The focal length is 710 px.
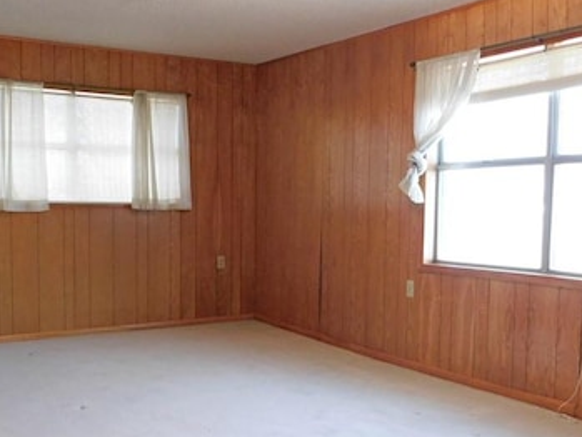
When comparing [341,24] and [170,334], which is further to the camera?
[170,334]

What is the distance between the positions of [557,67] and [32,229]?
4069 millimetres

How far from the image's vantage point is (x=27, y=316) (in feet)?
18.7

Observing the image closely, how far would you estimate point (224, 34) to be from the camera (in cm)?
542

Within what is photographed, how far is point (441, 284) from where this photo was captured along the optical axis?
15.0ft

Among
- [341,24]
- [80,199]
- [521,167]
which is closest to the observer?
[521,167]

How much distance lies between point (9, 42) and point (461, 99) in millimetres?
3503

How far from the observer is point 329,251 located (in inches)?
223

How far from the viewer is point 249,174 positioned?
6.72 metres

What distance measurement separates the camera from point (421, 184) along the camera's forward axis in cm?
467

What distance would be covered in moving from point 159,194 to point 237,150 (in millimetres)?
899

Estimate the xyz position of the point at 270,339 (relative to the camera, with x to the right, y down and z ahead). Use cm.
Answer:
(-16, 99, 575)

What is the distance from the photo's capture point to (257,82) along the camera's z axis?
6696 mm

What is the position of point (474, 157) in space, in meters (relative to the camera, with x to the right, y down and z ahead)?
(1.13, -0.37, 4.41)

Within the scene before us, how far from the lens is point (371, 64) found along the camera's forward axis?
5198mm

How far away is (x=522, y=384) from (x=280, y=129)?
10.6 ft

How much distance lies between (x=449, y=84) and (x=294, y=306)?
250cm

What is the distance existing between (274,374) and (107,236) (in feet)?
7.30

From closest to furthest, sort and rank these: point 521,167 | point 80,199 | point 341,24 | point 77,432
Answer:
point 77,432 < point 521,167 < point 341,24 < point 80,199

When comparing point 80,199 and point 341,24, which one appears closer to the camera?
point 341,24

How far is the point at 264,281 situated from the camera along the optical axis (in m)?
6.58

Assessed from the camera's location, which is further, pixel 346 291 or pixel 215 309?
pixel 215 309

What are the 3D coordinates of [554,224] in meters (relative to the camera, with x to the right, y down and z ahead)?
(1.45, 0.03, 3.91)
